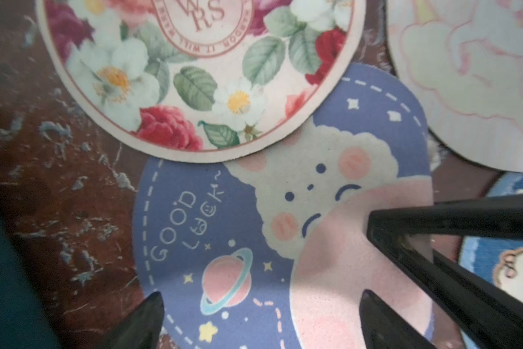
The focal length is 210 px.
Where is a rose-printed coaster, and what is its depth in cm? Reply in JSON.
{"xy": [196, 80], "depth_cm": 11.6}
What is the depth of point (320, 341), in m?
0.120
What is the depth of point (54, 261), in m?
0.116
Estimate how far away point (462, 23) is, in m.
0.127
